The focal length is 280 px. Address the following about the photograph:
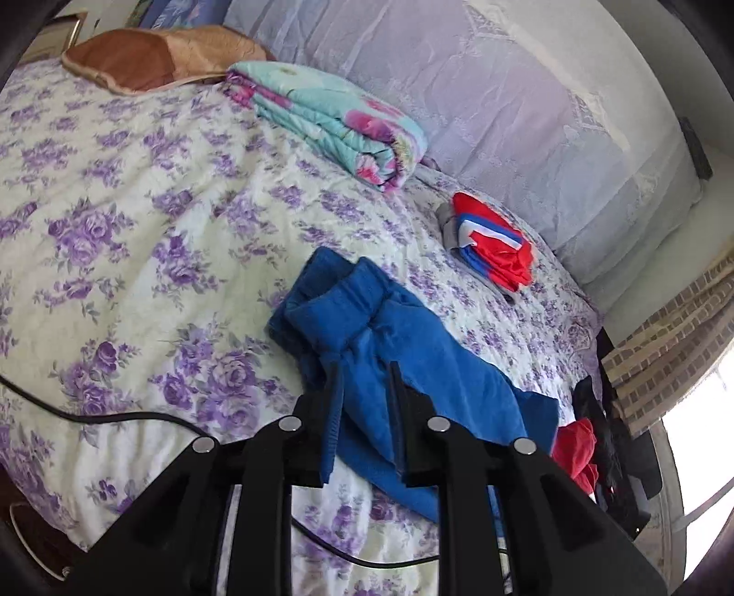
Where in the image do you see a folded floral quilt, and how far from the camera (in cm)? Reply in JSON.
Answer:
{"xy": [330, 119], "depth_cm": 43.5}

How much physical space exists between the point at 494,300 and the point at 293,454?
1.848ft

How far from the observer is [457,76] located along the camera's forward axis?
0.611 m

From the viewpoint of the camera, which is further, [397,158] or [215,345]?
[397,158]

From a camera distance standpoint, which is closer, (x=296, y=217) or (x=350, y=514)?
(x=350, y=514)

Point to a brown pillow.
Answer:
(138,60)

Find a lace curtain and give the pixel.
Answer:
[505, 92]

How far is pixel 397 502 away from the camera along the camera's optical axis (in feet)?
0.532

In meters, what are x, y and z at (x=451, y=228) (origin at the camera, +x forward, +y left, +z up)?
(0.566, -0.185, 0.156)

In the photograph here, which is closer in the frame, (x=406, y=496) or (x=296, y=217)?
(x=406, y=496)

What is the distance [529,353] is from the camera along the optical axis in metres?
0.520

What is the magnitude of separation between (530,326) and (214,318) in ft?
2.295

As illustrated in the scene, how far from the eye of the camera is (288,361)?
6.73 inches

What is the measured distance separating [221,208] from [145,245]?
0.087 meters

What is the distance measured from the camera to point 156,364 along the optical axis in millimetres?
115

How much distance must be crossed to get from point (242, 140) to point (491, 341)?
0.486 meters

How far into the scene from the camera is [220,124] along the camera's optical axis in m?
0.317

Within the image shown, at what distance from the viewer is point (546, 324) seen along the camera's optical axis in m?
0.768

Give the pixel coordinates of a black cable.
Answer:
[115,417]

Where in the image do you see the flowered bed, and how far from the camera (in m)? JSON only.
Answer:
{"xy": [138, 220], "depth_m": 0.153}

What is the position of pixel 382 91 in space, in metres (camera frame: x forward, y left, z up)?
(0.680, -0.054, 0.636)

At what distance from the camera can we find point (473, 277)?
557 millimetres
